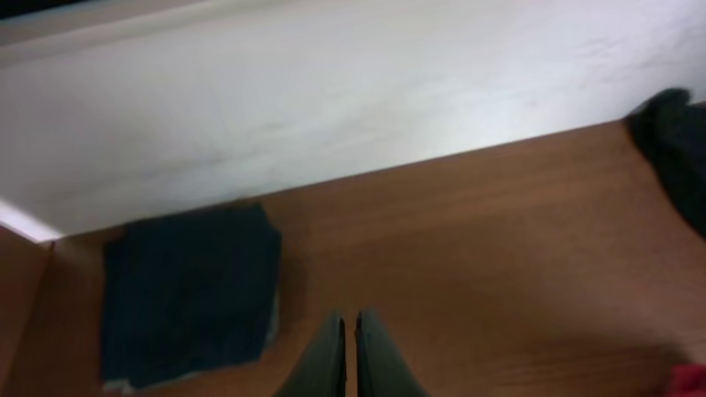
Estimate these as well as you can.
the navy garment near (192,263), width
The physical width of the navy garment near (192,263) comes out to 26.4 centimetres.
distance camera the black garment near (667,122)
The distance between the lens and the black garment near (667,122) is 64.9 centimetres.
